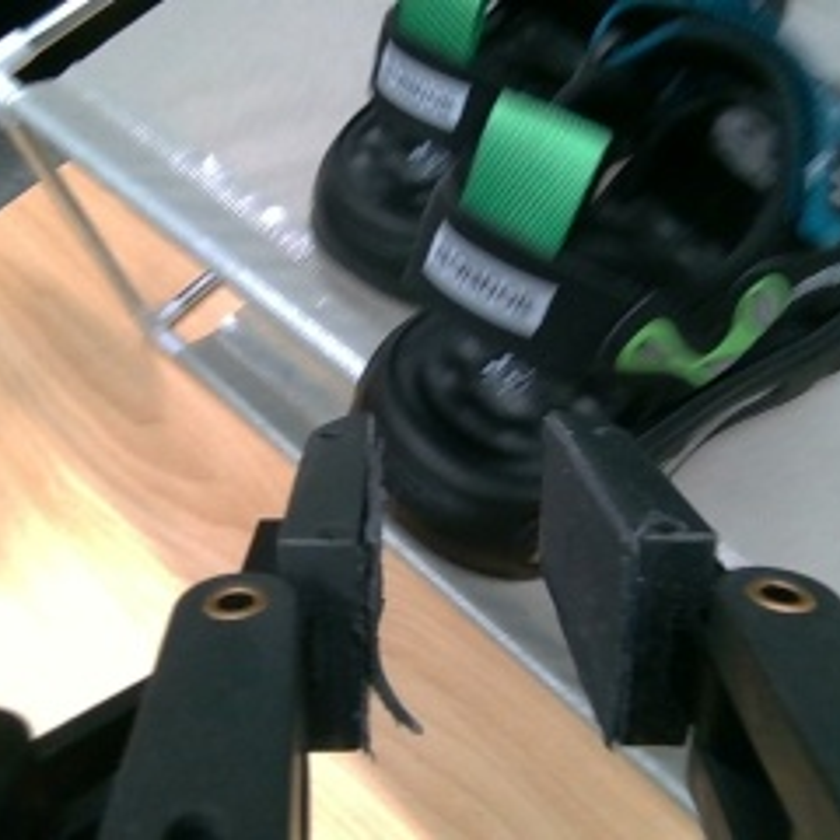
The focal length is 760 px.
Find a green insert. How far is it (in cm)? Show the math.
Pixel: (540, 148)
Edges: (478, 153), (582, 195)
Size in the image = sqrt((582 - 478)**2 + (195 - 153)**2) = 112 px
True size ~ 2.3 cm
Distance from the camera = focal length * true size / size in the image = 760 * 2.3 / 112 = 15.6 cm
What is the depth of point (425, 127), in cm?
20.0
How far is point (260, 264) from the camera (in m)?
0.242
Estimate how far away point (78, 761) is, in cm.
6.2
